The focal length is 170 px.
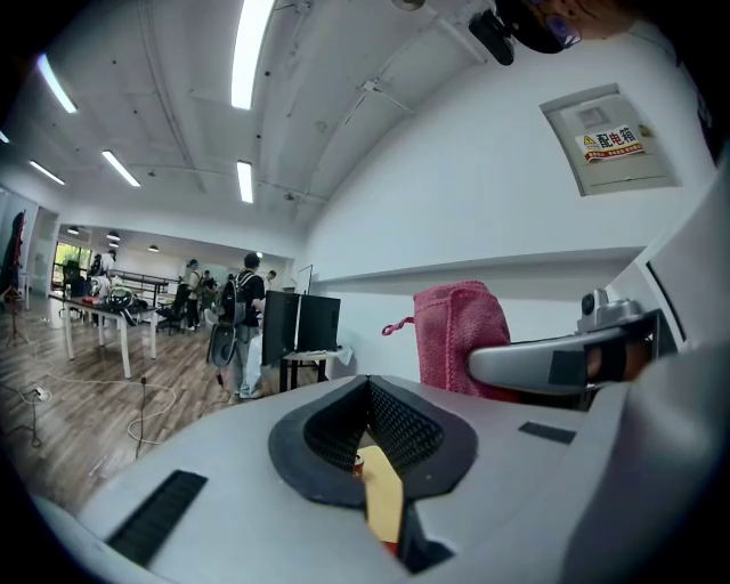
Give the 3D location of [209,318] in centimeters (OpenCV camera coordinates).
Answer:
(-247.7, 45.5, 214.2)

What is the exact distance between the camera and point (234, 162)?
223.7 centimetres

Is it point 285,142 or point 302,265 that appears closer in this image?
point 285,142

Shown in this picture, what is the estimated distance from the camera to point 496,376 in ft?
0.286

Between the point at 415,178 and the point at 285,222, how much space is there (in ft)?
13.614

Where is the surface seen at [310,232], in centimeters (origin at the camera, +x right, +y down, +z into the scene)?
(-137.7, -145.9, 406.9)

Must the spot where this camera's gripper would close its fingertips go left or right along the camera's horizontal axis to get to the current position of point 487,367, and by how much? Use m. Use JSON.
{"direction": "right", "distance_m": 0.072}

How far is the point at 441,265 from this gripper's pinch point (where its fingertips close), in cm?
91.5

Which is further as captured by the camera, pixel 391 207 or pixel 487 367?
pixel 391 207

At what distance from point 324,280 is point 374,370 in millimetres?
1543

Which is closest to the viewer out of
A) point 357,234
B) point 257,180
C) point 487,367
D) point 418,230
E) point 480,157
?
point 487,367

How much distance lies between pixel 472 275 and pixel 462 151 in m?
0.776

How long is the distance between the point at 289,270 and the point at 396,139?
4.235 meters

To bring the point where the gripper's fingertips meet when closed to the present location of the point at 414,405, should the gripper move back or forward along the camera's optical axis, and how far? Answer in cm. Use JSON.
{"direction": "back", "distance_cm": 4.3}

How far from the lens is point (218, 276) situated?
3.830 meters

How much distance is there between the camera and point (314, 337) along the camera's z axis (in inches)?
55.96

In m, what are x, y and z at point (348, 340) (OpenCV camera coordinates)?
(-0.199, 0.582, 1.926)

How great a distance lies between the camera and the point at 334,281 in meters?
2.465

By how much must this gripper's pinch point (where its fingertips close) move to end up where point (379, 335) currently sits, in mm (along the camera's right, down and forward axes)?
(110, 347, 1352)

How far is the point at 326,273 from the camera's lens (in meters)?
2.468

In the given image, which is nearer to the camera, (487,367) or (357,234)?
(487,367)

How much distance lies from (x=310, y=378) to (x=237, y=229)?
12.912 ft

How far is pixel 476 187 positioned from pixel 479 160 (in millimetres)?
185

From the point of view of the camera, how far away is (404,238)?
1.176 m

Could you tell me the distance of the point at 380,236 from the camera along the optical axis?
56.63 inches

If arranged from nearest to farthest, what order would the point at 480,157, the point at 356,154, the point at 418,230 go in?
the point at 480,157 → the point at 418,230 → the point at 356,154

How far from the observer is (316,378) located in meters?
2.410
